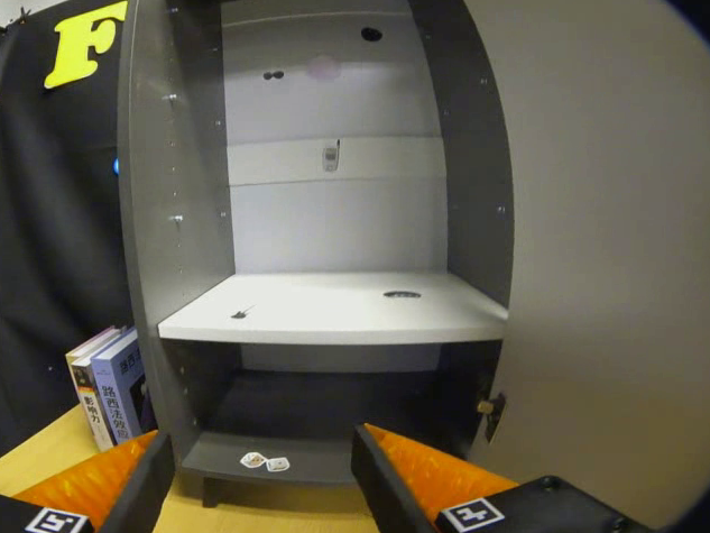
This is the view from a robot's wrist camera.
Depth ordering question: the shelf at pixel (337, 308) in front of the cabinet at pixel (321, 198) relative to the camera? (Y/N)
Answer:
Y
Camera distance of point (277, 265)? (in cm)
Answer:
Close to 53.8 centimeters.
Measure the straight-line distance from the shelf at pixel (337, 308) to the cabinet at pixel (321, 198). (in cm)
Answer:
approx 23.5 centimeters
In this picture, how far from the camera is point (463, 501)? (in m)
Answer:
Looks like 0.083 meters.
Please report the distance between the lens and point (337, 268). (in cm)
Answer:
About 54.6 centimeters.
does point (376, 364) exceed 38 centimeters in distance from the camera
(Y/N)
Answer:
Y
